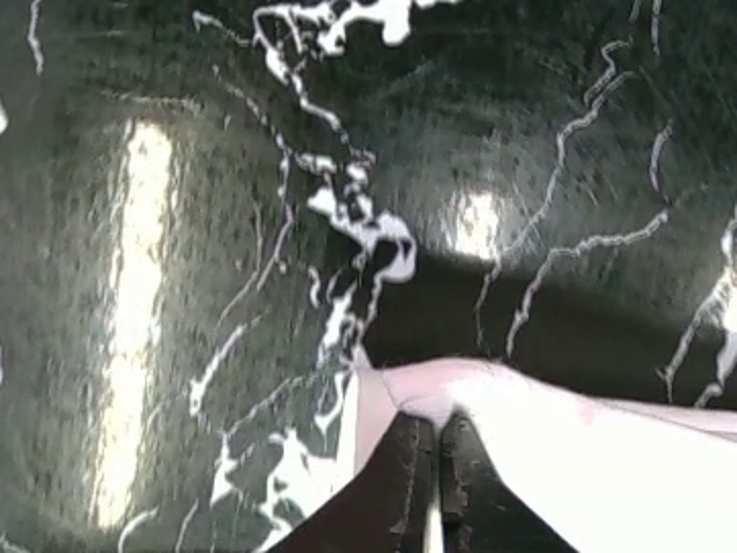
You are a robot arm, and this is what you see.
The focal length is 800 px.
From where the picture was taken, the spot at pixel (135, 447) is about 21cm away.
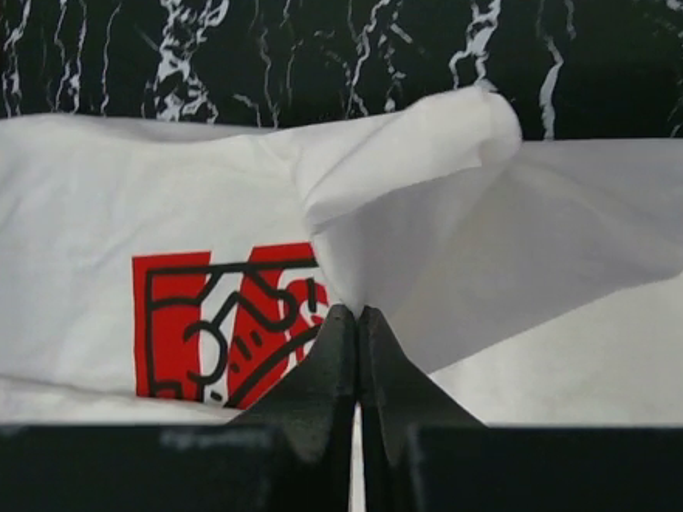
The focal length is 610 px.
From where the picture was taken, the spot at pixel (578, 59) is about 32cm away.
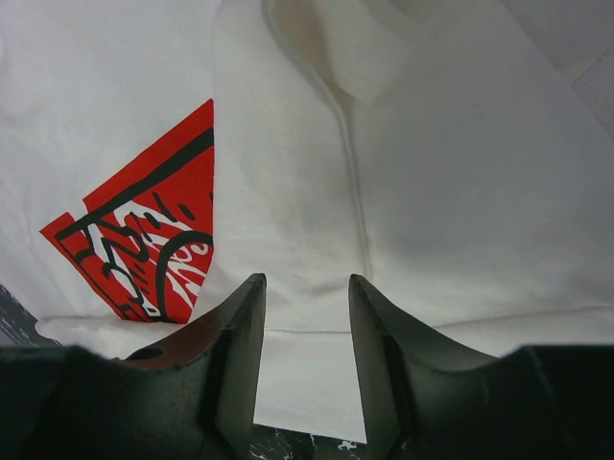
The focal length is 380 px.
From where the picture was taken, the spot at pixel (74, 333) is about 42cm away.
